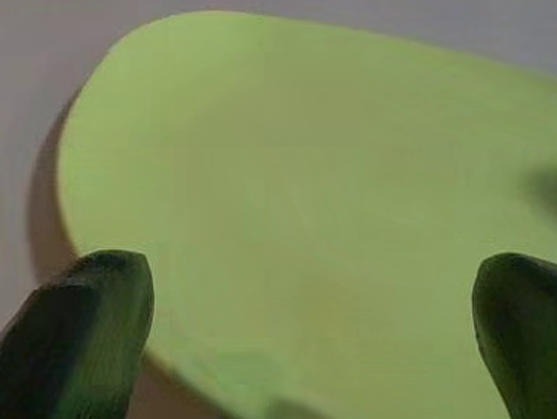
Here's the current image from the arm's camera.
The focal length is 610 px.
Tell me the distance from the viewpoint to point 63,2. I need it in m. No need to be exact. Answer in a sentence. Point 63,2 sits 0.32 m from the camera.
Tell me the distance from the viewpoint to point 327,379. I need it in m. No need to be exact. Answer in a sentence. Point 327,379 sits 0.14 m from the camera.
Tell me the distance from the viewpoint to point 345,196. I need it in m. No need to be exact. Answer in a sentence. Point 345,196 sits 0.21 m from the camera.
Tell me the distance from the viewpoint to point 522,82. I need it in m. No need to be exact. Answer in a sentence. Point 522,82 sits 0.28 m from the camera.
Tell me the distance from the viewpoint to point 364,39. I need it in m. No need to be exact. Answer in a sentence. Point 364,39 sits 0.30 m from the camera.
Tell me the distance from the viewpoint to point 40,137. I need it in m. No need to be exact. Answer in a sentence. Point 40,137 sits 0.22 m from the camera.
